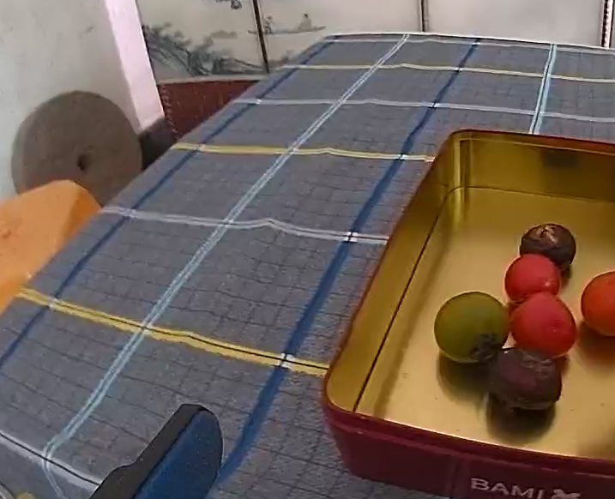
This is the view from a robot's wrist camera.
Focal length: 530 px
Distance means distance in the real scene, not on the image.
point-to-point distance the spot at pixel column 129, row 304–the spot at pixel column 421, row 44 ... 52.1 centimetres.
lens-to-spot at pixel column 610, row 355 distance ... 23.4 centimetres.
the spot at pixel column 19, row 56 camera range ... 135.6 centimetres.
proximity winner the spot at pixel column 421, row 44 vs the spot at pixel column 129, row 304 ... The spot at pixel column 129, row 304.
